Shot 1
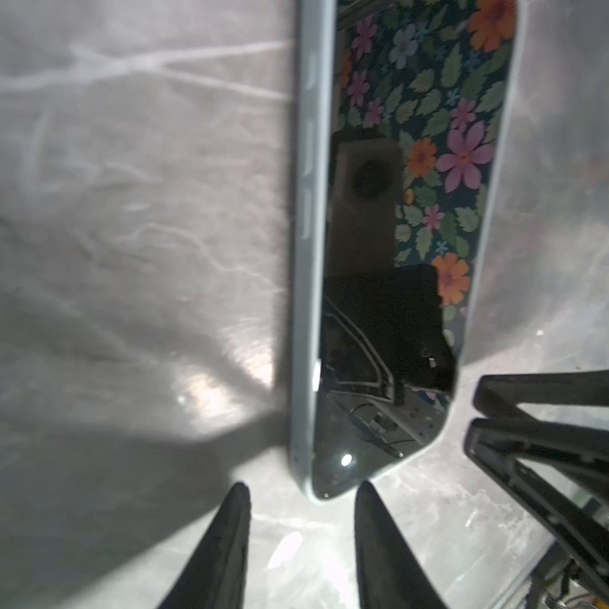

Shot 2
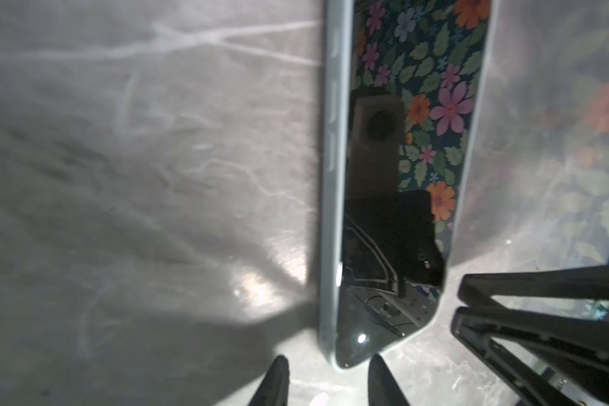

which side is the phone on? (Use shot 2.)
right

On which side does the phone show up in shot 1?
right

